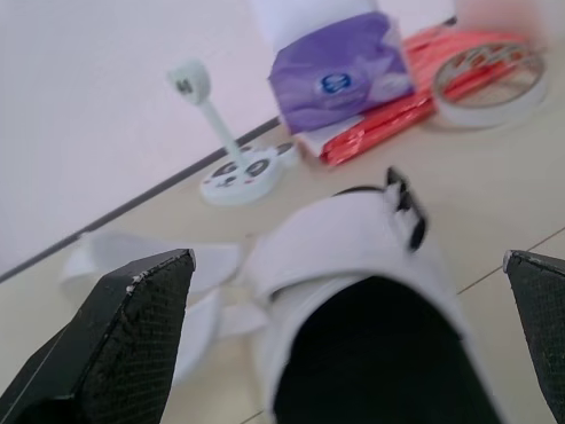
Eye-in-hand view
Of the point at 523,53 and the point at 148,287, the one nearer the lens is the point at 148,287.
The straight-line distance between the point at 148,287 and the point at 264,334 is thirteen centimetres.
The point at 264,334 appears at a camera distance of twenty centimetres.
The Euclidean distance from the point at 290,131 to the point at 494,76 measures eighteen centimetres.
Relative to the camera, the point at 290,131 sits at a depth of forty-three centimetres.
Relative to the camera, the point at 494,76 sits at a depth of thirty-seven centimetres.
